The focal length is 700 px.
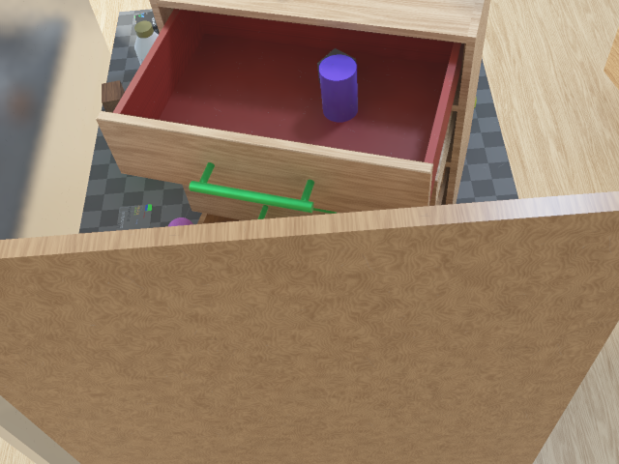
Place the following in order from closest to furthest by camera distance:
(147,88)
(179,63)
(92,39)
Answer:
1. (147,88)
2. (179,63)
3. (92,39)

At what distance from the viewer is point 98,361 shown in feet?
2.59

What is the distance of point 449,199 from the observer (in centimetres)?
94.1

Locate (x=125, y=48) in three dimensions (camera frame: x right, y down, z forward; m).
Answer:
(-0.361, -0.359, 1.376)

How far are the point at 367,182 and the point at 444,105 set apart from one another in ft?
0.38

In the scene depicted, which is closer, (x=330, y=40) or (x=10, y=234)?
(x=330, y=40)

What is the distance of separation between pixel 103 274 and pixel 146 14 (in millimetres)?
875

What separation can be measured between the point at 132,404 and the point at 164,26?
18.52 inches

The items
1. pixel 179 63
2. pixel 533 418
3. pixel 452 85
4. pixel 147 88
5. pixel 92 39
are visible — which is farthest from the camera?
pixel 92 39

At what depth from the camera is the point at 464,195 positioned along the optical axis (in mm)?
1107

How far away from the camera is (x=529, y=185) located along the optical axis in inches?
77.68

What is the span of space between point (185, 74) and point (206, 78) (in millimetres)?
29

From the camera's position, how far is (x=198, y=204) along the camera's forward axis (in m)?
0.97

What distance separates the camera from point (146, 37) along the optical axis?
120.9 centimetres

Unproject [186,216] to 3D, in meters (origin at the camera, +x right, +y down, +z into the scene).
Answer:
(-0.198, -0.026, 1.129)

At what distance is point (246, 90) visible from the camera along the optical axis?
83.7 cm

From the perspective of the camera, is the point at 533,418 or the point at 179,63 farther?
the point at 533,418

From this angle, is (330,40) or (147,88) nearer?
(147,88)

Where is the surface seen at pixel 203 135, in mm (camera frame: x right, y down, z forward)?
(-103, -94, 684)

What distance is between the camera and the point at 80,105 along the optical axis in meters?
1.34

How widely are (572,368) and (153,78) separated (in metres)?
0.60

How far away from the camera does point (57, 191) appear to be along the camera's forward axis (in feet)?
3.93

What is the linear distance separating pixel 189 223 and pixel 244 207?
0.16 metres
